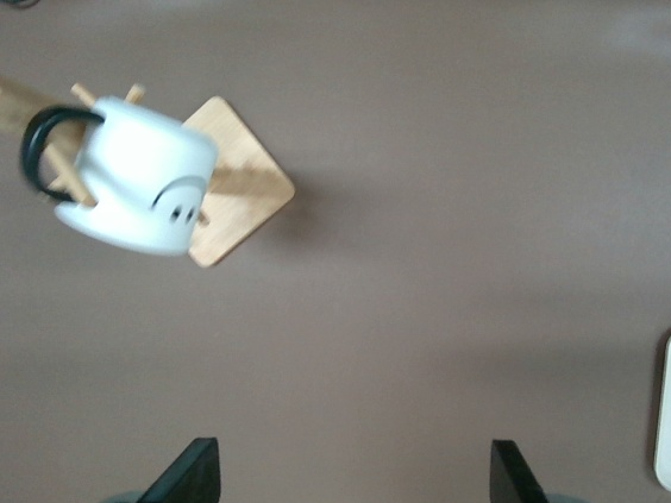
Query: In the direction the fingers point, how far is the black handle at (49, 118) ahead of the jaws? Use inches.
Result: 5.5
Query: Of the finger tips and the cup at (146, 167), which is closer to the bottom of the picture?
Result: The finger tips
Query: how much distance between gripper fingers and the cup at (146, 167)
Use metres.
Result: 0.259
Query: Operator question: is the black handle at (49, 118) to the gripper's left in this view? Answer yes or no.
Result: Yes
